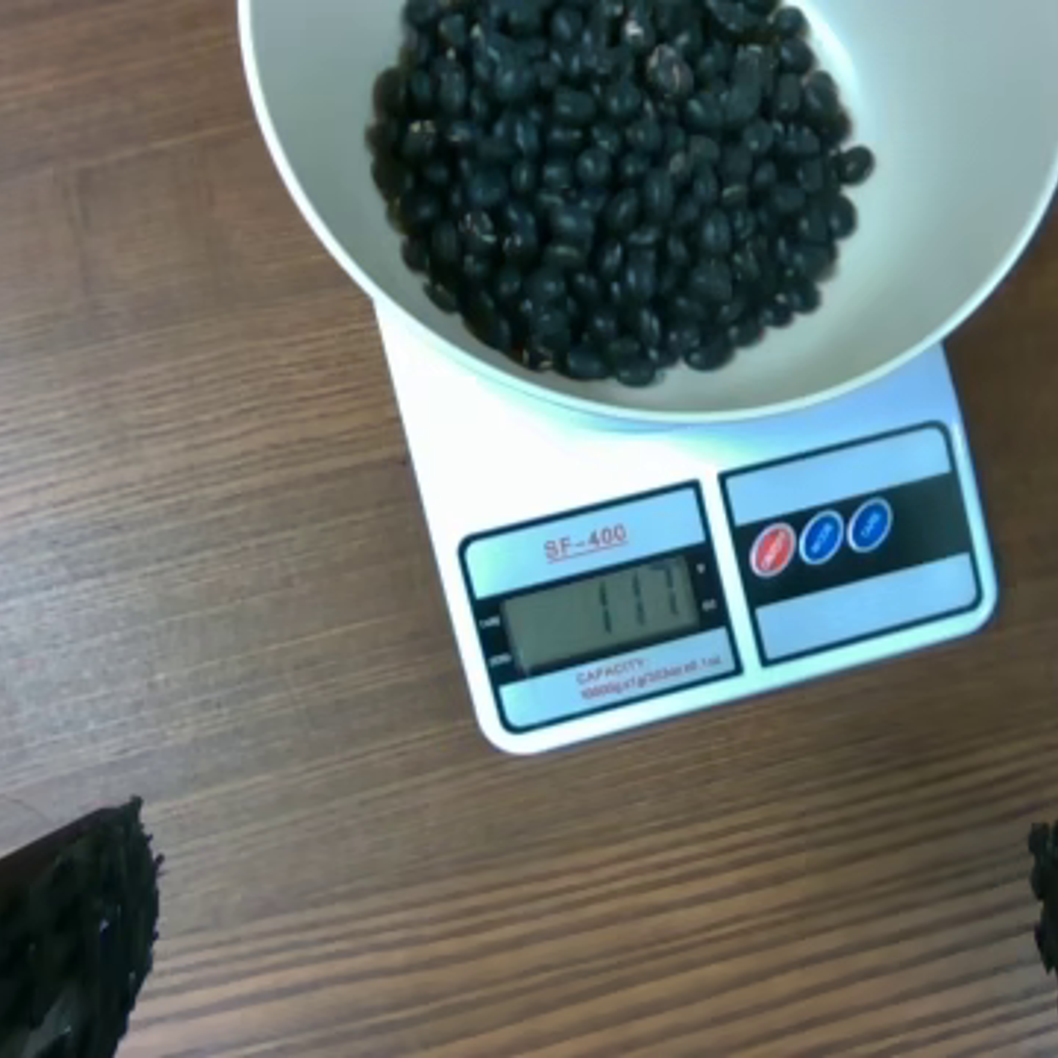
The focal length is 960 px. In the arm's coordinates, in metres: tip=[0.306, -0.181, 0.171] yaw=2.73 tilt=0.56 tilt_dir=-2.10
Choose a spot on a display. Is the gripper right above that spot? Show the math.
Display: at (580, 618)
Going straight down, the gripper lands at: (569, 716)
Offset right in the image ≈ 0.001 m
Offset up in the image ≈ 0.027 m
Image right, in the arm's axes = (cos(yaw), sin(yaw)) = (cos(2.73), sin(2.73)) = (-0.916, 0.400)
Image up, in the arm's axes = (-sin(yaw), cos(yaw)) = (-0.400, -0.916)
Move = offset right · image right + offset up · image up = 0.001 · (-0.916, 0.400) + 0.027 · (-0.400, -0.916) = (-0.012, -0.024) m
New position = tip + move = (0.306, -0.181) + (-0.012, -0.024) = (0.294, -0.205) m
Length of the move = √((-0.012)² + (-0.024)²) = 0.027 m
Lined up (within 0.02 m)? 0.027 ≥ 0.02, so no
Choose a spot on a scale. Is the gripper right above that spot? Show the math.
Scale: at (692, 568)
Going straight down, the gripper lands at: (569, 716)
Offset right in the image ≈ 0.033 m
Offset up in the image ≈ 0.040 m
Image right, in the arm's axes = (cos(yaw), sin(yaw)) = (cos(2.73), sin(2.73)) = (-0.916, 0.400)
Image up, in the arm's axes = (-sin(yaw), cos(yaw)) = (-0.400, -0.916)
Move = offset right · image right + offset up · image up = 0.033 · (-0.916, 0.400) + 0.040 · (-0.400, -0.916) = (-0.046, -0.023) m
New position = tip + move = (0.306, -0.181) + (-0.046, -0.023) = (0.260, -0.204) m
Length of the move = √((-0.046)² + (-0.023)²) = 0.051 m
Lined up (within 0.02 m)? 0.051 ≥ 0.02, so no
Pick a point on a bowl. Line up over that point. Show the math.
Bowl: at (953, 69)
Going straight down, the gripper lands at: (569, 716)
Offset right in the image ≈ 0.087 m
Offset up in the image ≈ 0.158 m
Image right, in the arm's axes = (cos(yaw), sin(yaw)) = (cos(2.73), sin(2.73)) = (-0.916, 0.400)
Image up, in the arm's axes = (-sin(yaw), cos(yaw)) = (-0.400, -0.916)
Move = offset right · image right + offset up · image up = 0.087 · (-0.916, 0.400) + 0.158 · (-0.400, -0.916) = (-0.143, -0.110) m
New position = tip + move = (0.306, -0.181) + (-0.143, -0.110) = (0.163, -0.291) m
Length of the move = √((-0.143)² + (-0.110)²) = 0.180 m
Lined up before moving (within 0.02 m)? 0.180 ≥ 0.02, so no
